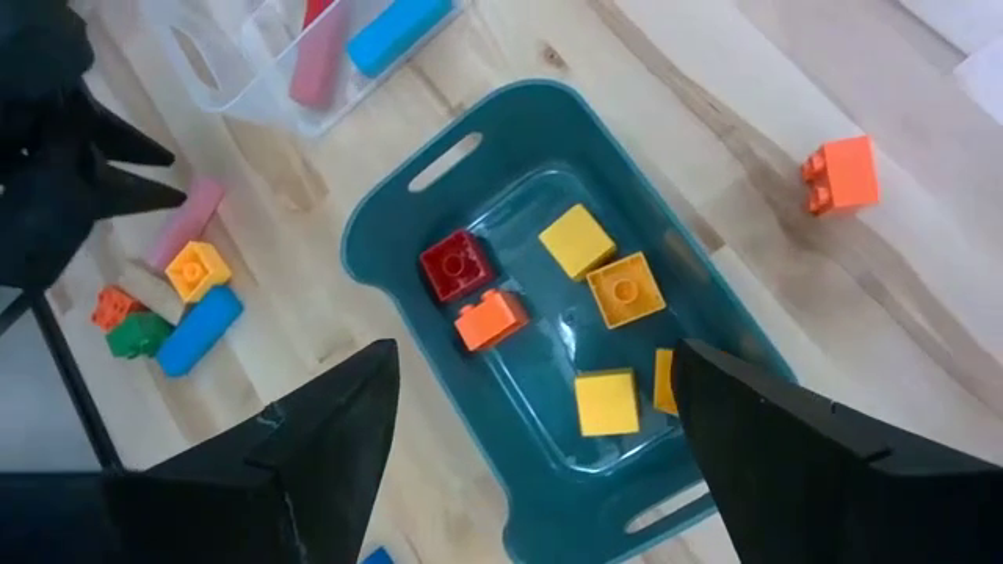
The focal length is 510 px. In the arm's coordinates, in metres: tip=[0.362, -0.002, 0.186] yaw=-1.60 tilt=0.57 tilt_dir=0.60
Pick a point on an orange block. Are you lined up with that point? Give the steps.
Orange block: at (496, 318)
Where the gripper would land: (637, 341)
Gap right in the image: about -0.071 m
Gap up in the image: about 0.012 m
Image right, in the arm's axes = (cos(yaw), sin(yaw)) = (cos(-1.60), sin(-1.60)) = (-0.029, -1.000)
Image up, in the arm's axes = (-sin(yaw), cos(yaw)) = (1.000, -0.029)
Move = gap right * image right + gap up * image up = -0.071 * (-0.029, -1.000) + 0.012 * (1.000, -0.029) = (0.014, 0.071) m
New position = tip + move = (0.362, -0.002) + (0.014, 0.071) = (0.376, 0.069) m
Length of the move = sqrt(0.014^2 + 0.071^2) = 0.072 m
Lined up (within 0.02 m)? 0.072 >= 0.02, so no
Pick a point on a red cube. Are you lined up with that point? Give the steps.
Red cube: at (455, 259)
Where the gripper would land: (637, 341)
Gap right in the image: about -0.101 m
Gap up in the image: about 0.047 m
Image right, in the arm's axes = (cos(yaw), sin(yaw)) = (cos(-1.60), sin(-1.60)) = (-0.029, -1.000)
Image up, in the arm's axes = (-sin(yaw), cos(yaw)) = (1.000, -0.029)
Move = gap right * image right + gap up * image up = -0.101 * (-0.029, -1.000) + 0.047 * (1.000, -0.029) = (0.050, 0.100) m
New position = tip + move = (0.362, -0.002) + (0.050, 0.100) = (0.412, 0.098) m
Length of the move = sqrt(0.050^2 + 0.100^2) = 0.112 m
Lined up (within 0.02 m)? 0.112 >= 0.02, so no
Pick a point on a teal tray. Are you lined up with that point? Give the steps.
Teal tray: at (549, 163)
Where the gripper would land: (637, 341)
Gap right in the image: about -0.048 m
Gap up in the image: about 0.105 m
Image right, in the arm's axes = (cos(yaw), sin(yaw)) = (cos(-1.60), sin(-1.60)) = (-0.029, -1.000)
Image up, in the arm's axes = (-sin(yaw), cos(yaw)) = (1.000, -0.029)
Move = gap right * image right + gap up * image up = -0.048 * (-0.029, -1.000) + 0.105 * (1.000, -0.029) = (0.106, 0.045) m
New position = tip + move = (0.362, -0.002) + (0.106, 0.045) = (0.468, 0.043) m
Length of the move = sqrt(0.106^2 + 0.045^2) = 0.115 m
Lined up (within 0.02 m)? 0.115 >= 0.02, so no
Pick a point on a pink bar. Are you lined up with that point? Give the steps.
Pink bar: at (185, 224)
Where the gripper would land: (637, 341)
Gap right in the image: about -0.325 m
Gap up in the image: about 0.082 m
Image right, in the arm's axes = (cos(yaw), sin(yaw)) = (cos(-1.60), sin(-1.60)) = (-0.029, -1.000)
Image up, in the arm's axes = (-sin(yaw), cos(yaw)) = (1.000, -0.029)
Move = gap right * image right + gap up * image up = -0.325 * (-0.029, -1.000) + 0.082 * (1.000, -0.029) = (0.091, 0.323) m
New position = tip + move = (0.362, -0.002) + (0.091, 0.323) = (0.453, 0.321) m
Length of the move = sqrt(0.091^2 + 0.323^2) = 0.336 m
Lined up (within 0.02 m)? 0.336 >= 0.02, so no
